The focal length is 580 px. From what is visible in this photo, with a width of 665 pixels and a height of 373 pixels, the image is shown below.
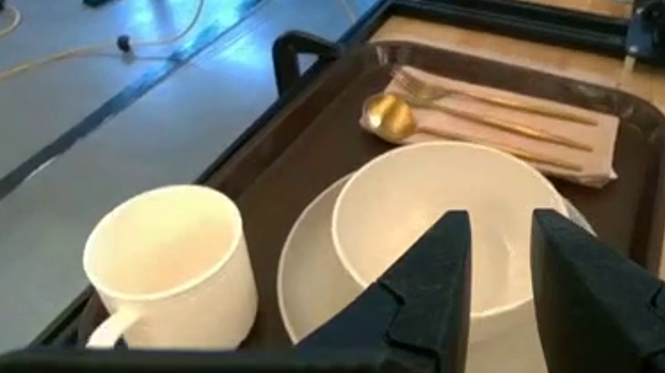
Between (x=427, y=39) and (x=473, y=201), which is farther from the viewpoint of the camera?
(x=427, y=39)

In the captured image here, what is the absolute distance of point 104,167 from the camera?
186.2 cm

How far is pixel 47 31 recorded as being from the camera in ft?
8.26

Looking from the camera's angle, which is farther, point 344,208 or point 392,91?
point 392,91

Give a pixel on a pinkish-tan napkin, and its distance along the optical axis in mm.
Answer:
(525, 121), 547 mm

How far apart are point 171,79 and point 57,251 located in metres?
0.81

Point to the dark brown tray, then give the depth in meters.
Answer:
(306, 112), 0.573 meters

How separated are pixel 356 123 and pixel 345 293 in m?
0.22

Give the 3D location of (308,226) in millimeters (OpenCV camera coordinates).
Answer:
(-16, 29, 438)

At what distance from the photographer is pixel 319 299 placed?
0.40 meters

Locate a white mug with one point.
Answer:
[178, 258]

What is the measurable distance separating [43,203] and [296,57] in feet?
4.48

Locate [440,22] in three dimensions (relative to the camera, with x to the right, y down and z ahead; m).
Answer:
(0.137, -0.211, 0.713)

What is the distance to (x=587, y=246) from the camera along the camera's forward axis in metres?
0.08

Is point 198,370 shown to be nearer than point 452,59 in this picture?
Yes

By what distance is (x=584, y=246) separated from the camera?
8.3 centimetres

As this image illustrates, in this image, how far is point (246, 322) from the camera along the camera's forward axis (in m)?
0.39

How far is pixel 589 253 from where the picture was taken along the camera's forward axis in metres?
0.08

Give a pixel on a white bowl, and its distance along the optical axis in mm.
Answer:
(427, 199), 418 mm

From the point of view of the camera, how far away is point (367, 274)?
1.192 ft

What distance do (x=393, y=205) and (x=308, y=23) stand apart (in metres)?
2.17
